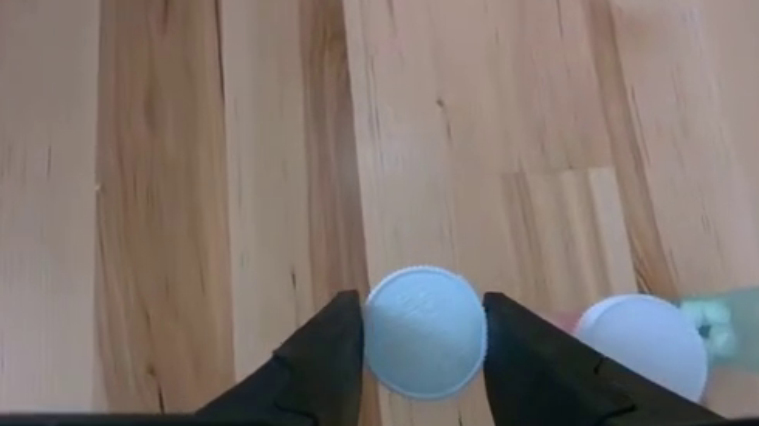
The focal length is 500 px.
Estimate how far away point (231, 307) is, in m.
0.158
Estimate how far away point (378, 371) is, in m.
0.098
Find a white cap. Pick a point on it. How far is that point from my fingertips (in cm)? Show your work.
Where the fingertips would meet: pixel (430, 317), depth ≈ 11.0 cm
White cap: pixel (634, 326), depth ≈ 10.1 cm
Ahead = object depth − fingertip depth = 10.1 − 11.0 = -0.9 cm
Right of the fingertips ≈ 4.0 cm
Down from the fingertips ≈ 0.0 cm
Total distance = √(ahead² + right² + down²) = √((-0.9)² + 4.0² + 0.0²) = 4.1 cm
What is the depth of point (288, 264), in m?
0.162
